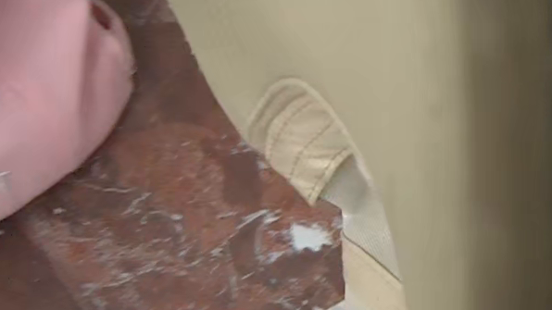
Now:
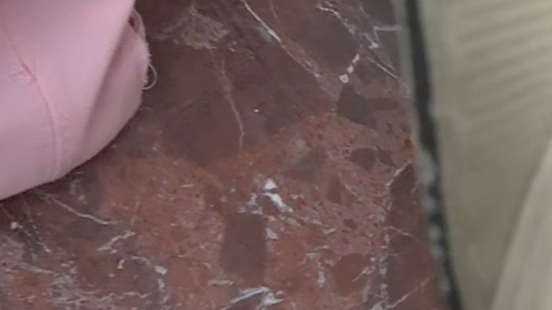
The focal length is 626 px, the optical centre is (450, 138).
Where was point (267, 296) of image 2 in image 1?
[266, 217]
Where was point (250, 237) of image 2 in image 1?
[245, 172]
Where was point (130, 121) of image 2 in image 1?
[127, 104]
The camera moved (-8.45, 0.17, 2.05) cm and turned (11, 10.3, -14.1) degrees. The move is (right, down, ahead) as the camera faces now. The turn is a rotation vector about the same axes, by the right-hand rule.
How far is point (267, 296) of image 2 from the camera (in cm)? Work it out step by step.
Match in image 1: (266, 217)
Lens distortion: small, but non-square pixels can throw off triangulation
Depth ≈ 26.9 cm
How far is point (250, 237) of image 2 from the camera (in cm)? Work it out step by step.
Match in image 1: (245, 172)
Lens distortion: small, but non-square pixels can throw off triangulation
Depth ≈ 28.1 cm
